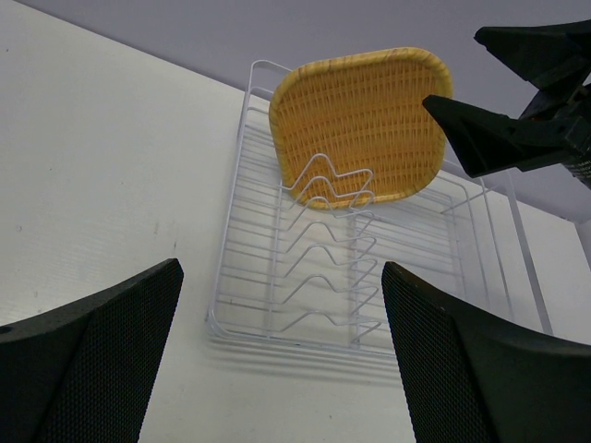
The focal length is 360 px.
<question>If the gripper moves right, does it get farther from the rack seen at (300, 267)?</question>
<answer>no</answer>
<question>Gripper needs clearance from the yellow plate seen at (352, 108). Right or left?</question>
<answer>left</answer>
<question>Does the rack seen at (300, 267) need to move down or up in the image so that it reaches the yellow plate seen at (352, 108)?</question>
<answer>up</answer>
